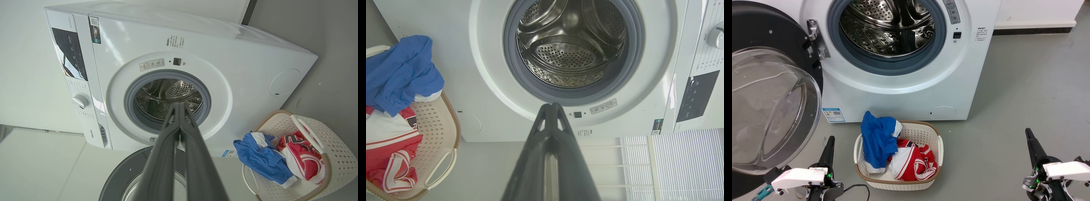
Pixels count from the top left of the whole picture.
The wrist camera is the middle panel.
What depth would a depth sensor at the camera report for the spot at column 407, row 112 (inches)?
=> 17.5 inches
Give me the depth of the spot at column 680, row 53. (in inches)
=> 15.1 inches
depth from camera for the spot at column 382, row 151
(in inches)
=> 14.6 inches
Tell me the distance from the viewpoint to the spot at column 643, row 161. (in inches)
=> 67.5 inches
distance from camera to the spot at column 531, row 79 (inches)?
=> 20.6 inches
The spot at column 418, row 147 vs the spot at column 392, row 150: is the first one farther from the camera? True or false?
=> true
